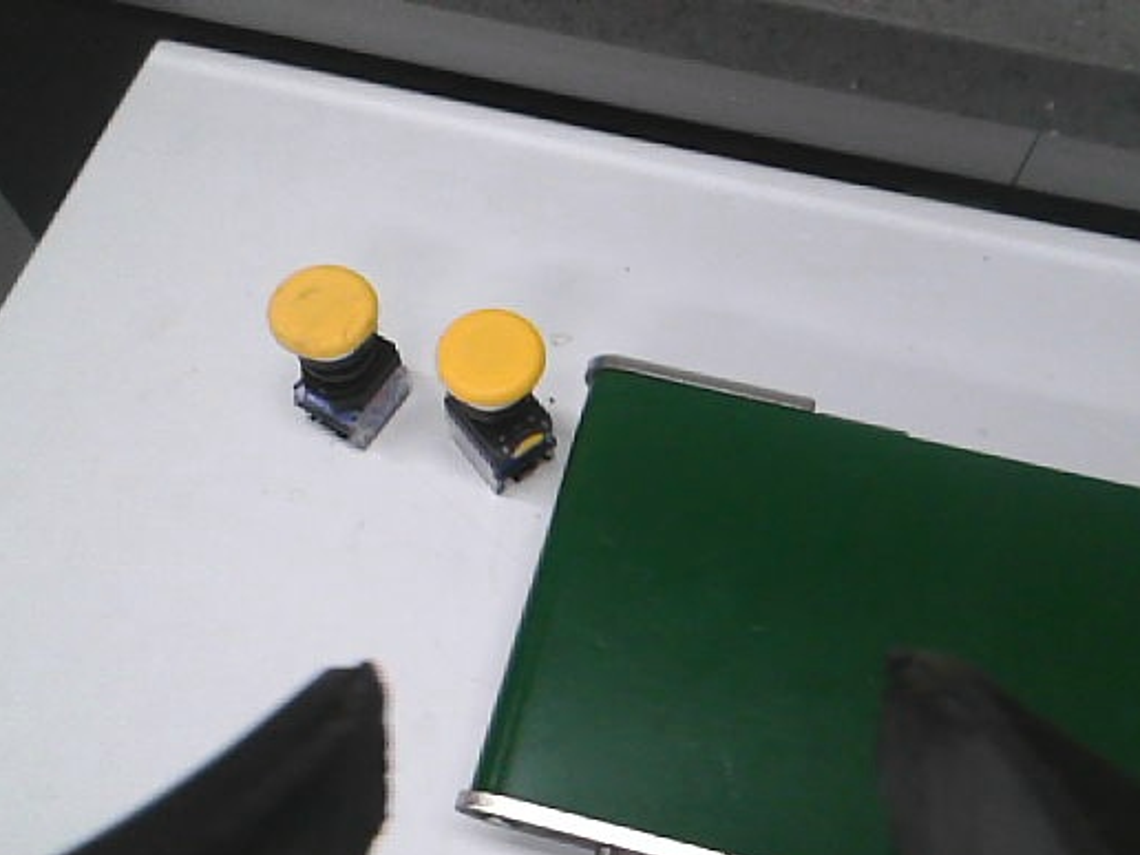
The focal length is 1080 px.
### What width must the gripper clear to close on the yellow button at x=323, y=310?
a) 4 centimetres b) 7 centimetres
a) 4 centimetres

